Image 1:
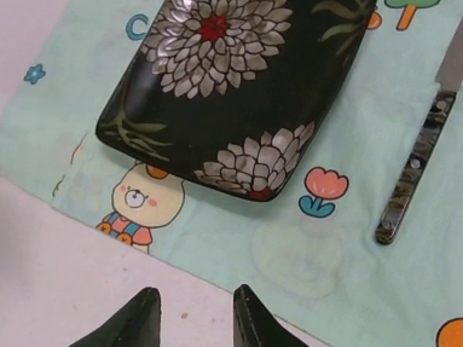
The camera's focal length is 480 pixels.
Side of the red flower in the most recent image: right.
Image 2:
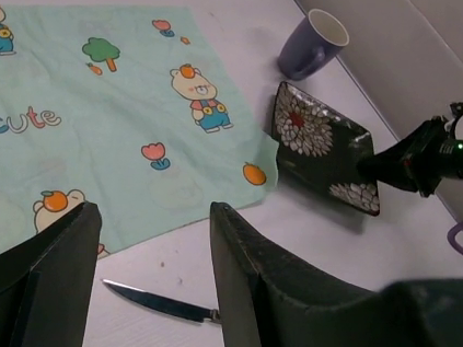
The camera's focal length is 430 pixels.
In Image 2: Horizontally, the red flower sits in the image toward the left.
